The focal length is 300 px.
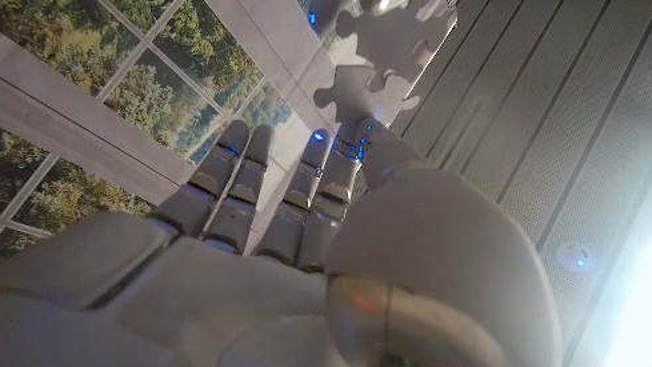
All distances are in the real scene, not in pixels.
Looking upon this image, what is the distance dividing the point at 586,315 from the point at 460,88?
114.3 cm

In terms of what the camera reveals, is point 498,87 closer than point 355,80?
No

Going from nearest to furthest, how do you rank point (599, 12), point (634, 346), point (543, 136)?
point (634, 346), point (543, 136), point (599, 12)

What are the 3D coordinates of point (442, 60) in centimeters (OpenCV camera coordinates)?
(71.5, -70.2, 189.2)

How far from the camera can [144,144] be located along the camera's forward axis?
0.516m

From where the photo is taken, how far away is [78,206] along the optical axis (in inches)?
18.90

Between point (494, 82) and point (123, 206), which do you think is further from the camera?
point (494, 82)

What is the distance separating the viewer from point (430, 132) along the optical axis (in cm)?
171.0

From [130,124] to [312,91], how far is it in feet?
1.289

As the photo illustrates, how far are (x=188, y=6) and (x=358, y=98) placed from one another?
0.483 m

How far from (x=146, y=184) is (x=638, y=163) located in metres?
1.696

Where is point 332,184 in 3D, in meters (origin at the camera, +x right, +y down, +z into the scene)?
(0.003, 0.001, 0.133)

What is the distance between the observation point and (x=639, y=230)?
3.708ft

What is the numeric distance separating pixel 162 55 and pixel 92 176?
0.220m

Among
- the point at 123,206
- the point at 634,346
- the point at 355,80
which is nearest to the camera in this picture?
the point at 355,80

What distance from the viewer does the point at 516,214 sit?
1.324 metres

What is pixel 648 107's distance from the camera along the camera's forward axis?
129.2 centimetres

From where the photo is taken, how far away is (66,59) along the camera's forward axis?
1.348ft

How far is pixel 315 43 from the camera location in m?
0.679

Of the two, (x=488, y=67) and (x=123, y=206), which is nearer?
(x=123, y=206)

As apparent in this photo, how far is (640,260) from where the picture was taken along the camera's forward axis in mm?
1091

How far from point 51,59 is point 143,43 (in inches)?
4.78

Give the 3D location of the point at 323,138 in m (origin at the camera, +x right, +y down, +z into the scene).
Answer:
(-0.002, -0.022, 0.157)
